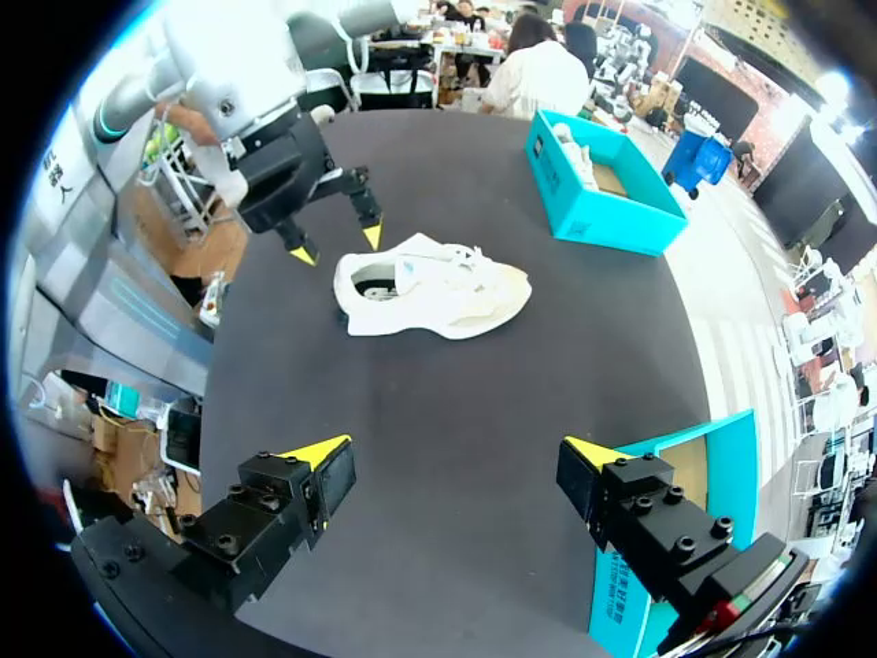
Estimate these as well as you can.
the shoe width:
127 mm.
